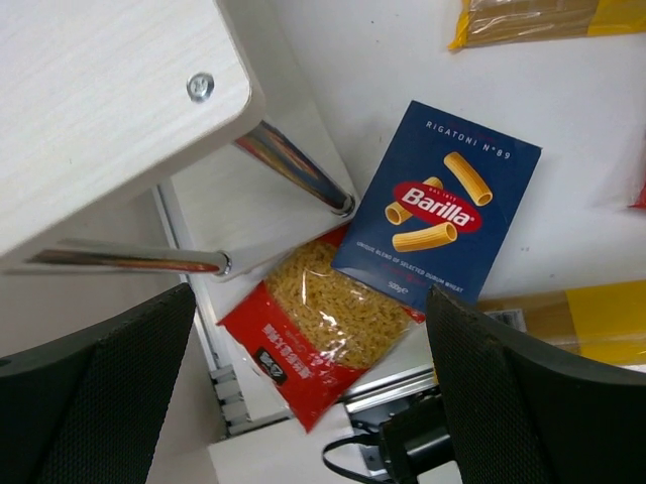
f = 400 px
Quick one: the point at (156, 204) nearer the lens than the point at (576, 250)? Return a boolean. false
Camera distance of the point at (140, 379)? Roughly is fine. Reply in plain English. The camera depth at the point at (140, 379) is 10 centimeters.
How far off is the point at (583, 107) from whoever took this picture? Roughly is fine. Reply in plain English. The point at (583, 107) lies at roughly 44 centimeters from the camera.
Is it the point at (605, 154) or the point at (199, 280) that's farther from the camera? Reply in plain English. From the camera's viewpoint, the farther of the point at (605, 154) and the point at (199, 280) is the point at (199, 280).
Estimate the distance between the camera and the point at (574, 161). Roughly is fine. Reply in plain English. The camera is separated from the point at (574, 161) by 44 centimeters.
